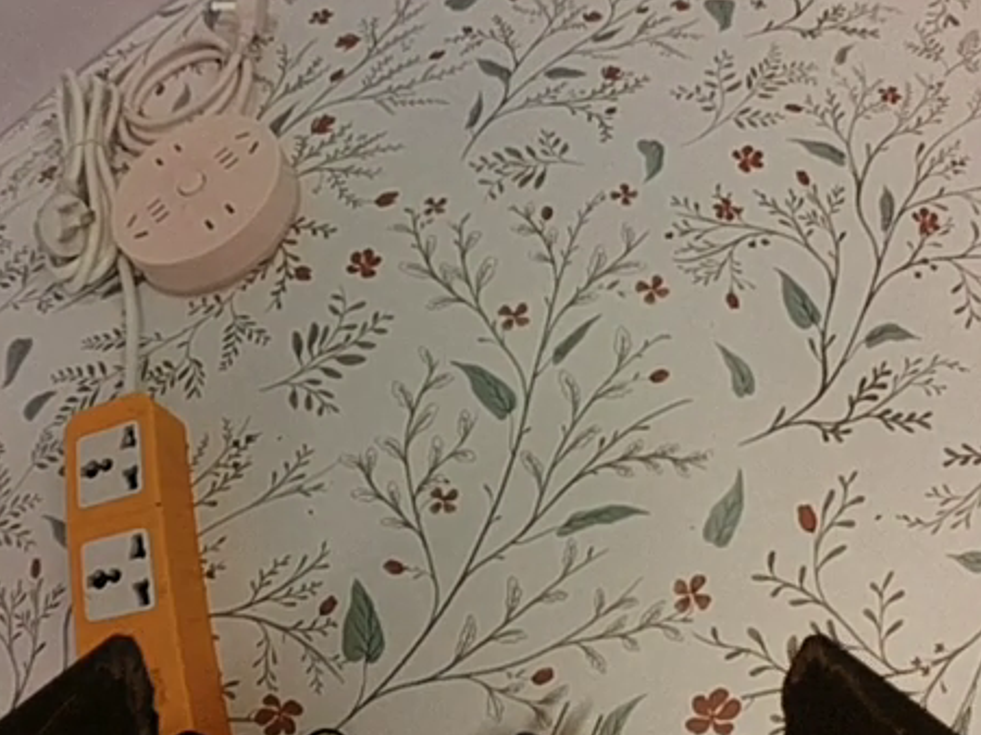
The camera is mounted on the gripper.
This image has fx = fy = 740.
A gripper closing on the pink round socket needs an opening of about 9 cm.
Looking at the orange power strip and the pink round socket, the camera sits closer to the orange power strip.
